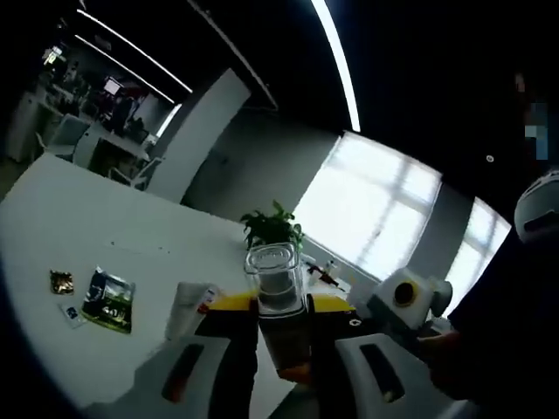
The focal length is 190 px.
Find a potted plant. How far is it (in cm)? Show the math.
Pixel: (272, 229)
Endpoints: (247, 236), (291, 223)
Apparent span = √((291 - 247)² + (236 - 223)²) = 46 px
Physical span ≈ 28.2 cm
Distance = focal length × physical span / apparent span = 190 × 28.2 / 46 = 116.5 cm
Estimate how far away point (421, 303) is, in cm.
12.2
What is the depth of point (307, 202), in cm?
273.6
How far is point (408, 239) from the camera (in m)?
2.024
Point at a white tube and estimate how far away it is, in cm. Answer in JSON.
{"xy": [210, 296], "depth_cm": 28.8}
